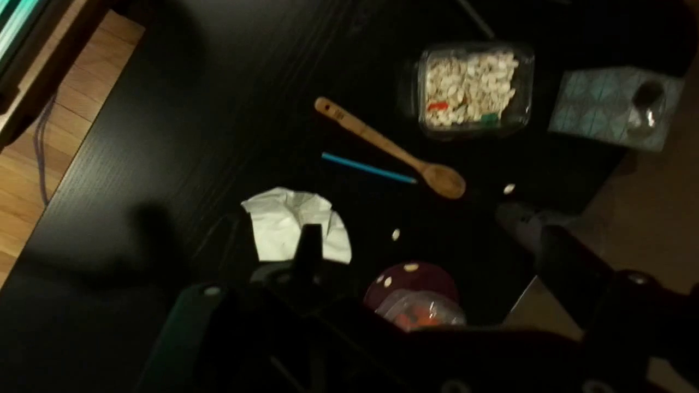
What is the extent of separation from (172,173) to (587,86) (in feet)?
2.192

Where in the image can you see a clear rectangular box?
[525,82]

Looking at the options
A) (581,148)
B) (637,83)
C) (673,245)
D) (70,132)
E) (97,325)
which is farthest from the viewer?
(70,132)

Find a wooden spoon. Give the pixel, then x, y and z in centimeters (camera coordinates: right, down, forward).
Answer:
(382, 143), at (5.0, -9.0, 66.3)

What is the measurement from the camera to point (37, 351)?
0.644 metres

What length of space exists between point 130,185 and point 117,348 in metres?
0.281

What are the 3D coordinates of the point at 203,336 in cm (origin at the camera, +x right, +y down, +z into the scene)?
(-3.3, 3.1, 9.1)

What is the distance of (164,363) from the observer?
0.272ft

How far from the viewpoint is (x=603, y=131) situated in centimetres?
60.1

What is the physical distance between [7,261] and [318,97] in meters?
1.360

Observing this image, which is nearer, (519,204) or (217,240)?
(217,240)

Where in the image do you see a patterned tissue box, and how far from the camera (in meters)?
(600,103), 0.612 meters

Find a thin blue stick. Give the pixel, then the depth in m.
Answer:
(369, 167), 0.671 m

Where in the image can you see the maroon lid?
(428,280)

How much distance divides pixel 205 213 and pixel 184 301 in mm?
568

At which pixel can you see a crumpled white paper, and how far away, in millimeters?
(275, 229), 661 millimeters

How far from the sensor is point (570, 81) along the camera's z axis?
0.679m

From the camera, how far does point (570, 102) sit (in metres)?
0.672

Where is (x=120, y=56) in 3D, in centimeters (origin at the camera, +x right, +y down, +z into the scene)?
(-72.1, -44.3, 125.1)

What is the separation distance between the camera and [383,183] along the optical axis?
2.240 ft

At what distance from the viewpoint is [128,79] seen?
1.875 ft

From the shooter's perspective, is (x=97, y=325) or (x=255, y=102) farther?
(x=97, y=325)

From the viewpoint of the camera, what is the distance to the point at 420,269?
2.396ft
